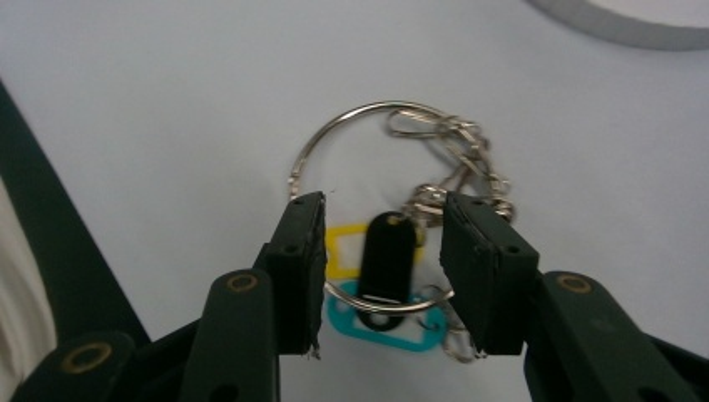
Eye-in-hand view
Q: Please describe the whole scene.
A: A dark two-jawed gripper reaches over a pale surface where a large metal ring lies with a chain and some colourful tags. Part of a round-edged grey-white object shows at the top right, and a dark green strip runs along the left side with some pale material beside it.
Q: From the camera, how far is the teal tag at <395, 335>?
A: About 0.148 m.
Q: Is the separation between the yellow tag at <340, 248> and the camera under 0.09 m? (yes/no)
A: No.
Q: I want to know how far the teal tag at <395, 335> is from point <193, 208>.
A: About 0.106 m.
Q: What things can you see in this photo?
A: I can see a metal ring with a chain and clasps, yellow, black and teal tags, the dark gripper jaws, a pale surface, and part of a curved grey-white object at the top right.
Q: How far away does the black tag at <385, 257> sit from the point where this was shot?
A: About 0.149 m.
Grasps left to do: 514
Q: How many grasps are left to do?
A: There are 514 grasps left to do.
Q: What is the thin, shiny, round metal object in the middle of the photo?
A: It is a large metal ring, like a key ring.
